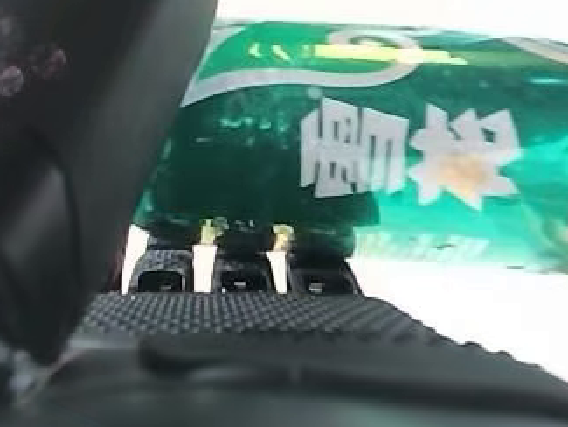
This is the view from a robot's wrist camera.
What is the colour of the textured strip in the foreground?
Black
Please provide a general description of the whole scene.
A shiny green drink container with large white Chinese characters lies on its side across the upper part of the view. Black gripper parts, including a textured strip with small blocky projections, occupy the foreground and the left side. The background is bright and mostly white.
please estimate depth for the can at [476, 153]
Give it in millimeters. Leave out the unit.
124
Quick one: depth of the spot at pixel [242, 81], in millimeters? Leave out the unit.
114
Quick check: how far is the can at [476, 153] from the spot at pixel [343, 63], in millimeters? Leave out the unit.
34
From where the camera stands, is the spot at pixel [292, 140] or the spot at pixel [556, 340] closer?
spot at pixel [292, 140]
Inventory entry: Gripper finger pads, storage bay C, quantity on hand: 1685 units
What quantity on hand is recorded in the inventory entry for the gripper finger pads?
The recorded quantity on hand is 1685 units.
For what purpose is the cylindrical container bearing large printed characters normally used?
Holding a beverage
